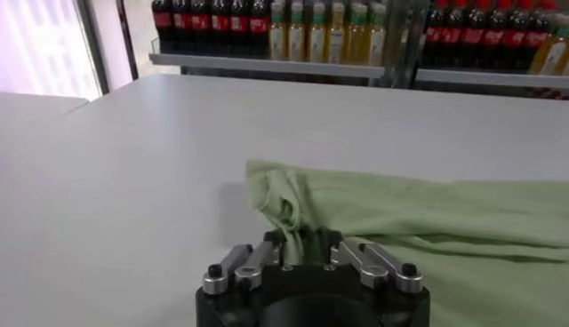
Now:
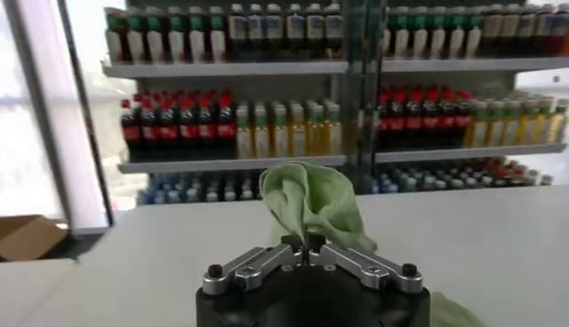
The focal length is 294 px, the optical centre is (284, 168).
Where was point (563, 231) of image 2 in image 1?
out of view
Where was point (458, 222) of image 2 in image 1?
[492, 119]
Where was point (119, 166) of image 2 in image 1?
[150, 56]
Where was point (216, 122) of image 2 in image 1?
[249, 15]
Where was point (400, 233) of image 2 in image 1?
[421, 119]
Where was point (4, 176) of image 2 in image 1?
[55, 66]
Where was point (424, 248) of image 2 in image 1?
[443, 133]
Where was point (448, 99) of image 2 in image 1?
[523, 9]
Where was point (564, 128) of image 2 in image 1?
out of view
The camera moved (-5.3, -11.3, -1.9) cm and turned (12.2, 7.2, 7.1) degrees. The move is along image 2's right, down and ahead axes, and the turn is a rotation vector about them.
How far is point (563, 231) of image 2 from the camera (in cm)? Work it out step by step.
In image 1: out of view, so can't triangulate
Depth ≈ 51.8 cm
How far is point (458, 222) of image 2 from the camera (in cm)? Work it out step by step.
In image 1: (492, 119)
Lens distortion: small
Without the rotation = (492, 119) rotated by (-12.2, -7.2, -7.1) degrees = (434, 162)
Shift in y = 162 - 222 = -60 px
Pixels from centre = 162 - 168 = -6 px
Depth = (focal length * move down - pixels from centre * move ahead) / shift = (294 * (-11.3) - (-6) * (-1.9)) / (-60) = (-3322.2 - 11.4) / (-60) = -3333.6 / (-60) = 55.6 cm
